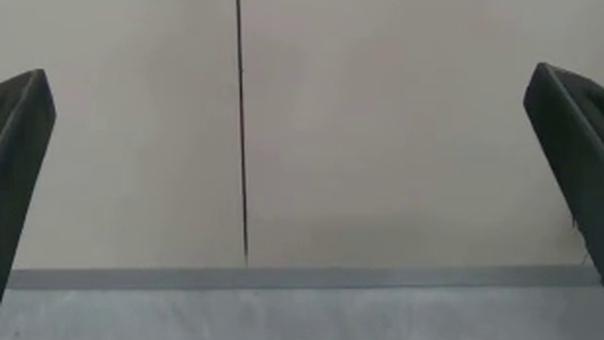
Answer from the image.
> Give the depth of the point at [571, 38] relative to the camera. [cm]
57.1
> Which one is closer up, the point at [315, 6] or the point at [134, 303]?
point at [315, 6]
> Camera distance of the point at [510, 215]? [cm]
73.1
